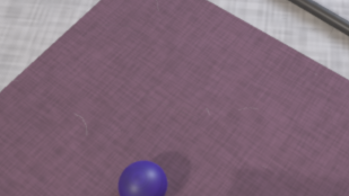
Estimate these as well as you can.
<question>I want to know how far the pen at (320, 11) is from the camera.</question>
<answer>11.6 inches</answer>
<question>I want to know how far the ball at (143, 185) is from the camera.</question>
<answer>9.1 inches</answer>
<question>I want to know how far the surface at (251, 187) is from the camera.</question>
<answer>9.8 inches</answer>
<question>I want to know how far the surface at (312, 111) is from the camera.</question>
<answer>10.5 inches</answer>
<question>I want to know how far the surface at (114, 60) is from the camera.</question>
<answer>11.9 inches</answer>
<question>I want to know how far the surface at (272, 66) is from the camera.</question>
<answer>11.3 inches</answer>
